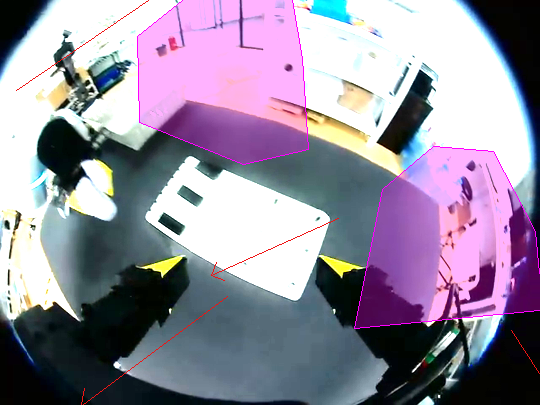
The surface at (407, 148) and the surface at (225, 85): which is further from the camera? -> surface at (225, 85)
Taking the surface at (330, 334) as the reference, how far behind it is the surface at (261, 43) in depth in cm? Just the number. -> 217.0
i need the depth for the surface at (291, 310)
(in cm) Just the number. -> 23.5
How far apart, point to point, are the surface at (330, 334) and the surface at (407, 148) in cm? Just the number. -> 186.2
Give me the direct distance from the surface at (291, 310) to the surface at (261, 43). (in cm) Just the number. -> 370.1
